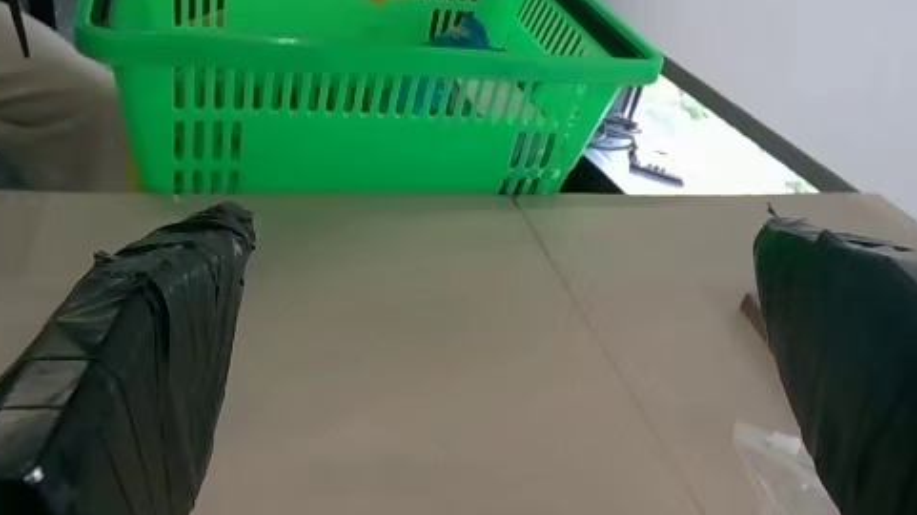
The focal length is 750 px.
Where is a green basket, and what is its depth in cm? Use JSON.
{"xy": [395, 92], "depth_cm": 49.4}
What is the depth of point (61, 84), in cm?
99.5
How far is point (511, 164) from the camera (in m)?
0.554
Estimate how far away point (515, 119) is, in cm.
53.1
